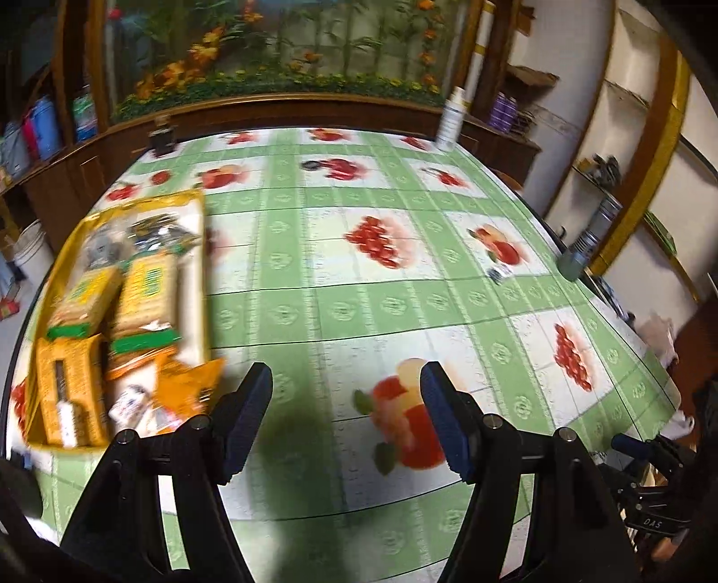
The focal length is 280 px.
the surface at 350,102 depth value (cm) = 105.6
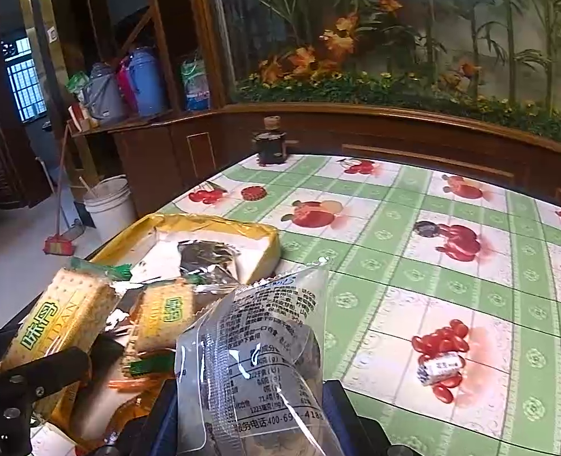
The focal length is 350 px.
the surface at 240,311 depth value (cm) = 11.2
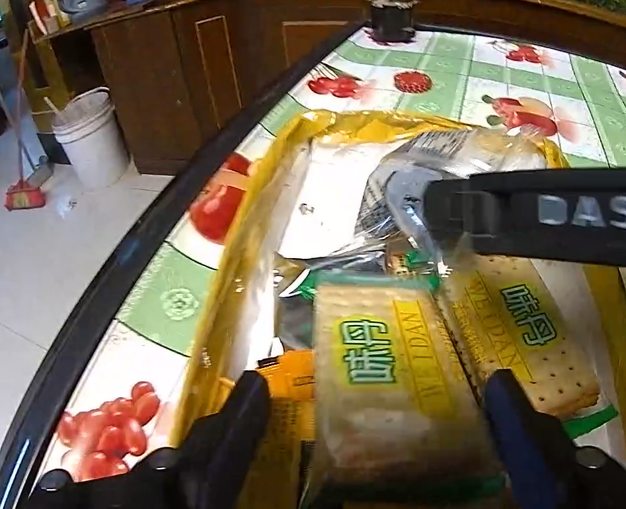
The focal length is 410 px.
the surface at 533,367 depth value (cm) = 13.7
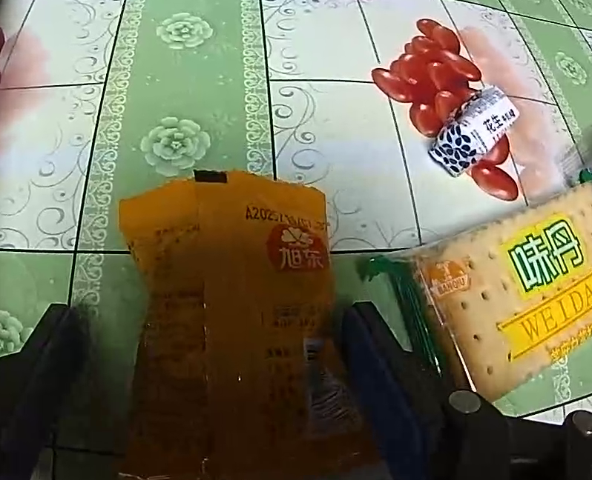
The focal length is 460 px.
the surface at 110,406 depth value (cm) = 10.9
